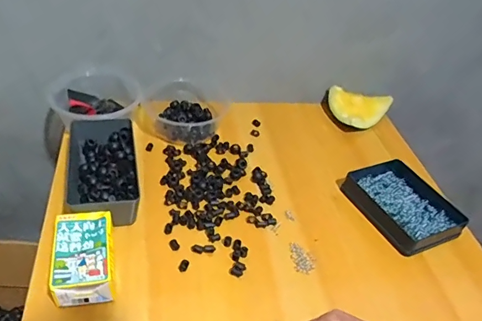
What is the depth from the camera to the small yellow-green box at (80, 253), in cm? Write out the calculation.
Edge pixels: (80, 213), (80, 305)
True size across the line of sight ≈ 10.7 cm
Size in pixels = 305 - 213 = 92 px
Focal length ≈ 410 px
Distance = focal length * true size / size in pixels = 410 * 10.7 / 92 = 47.7 cm
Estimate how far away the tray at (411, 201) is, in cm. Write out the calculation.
Edge pixels: (363, 167), (440, 244)
True size across the line of sight ≈ 16.0 cm
Size in pixels = sqrt((440 - 363)^2 + (244 - 167)^2) = 109 px
Distance = focal length * true size / size in pixels = 410 * 16.0 / 109 = 60.2 cm
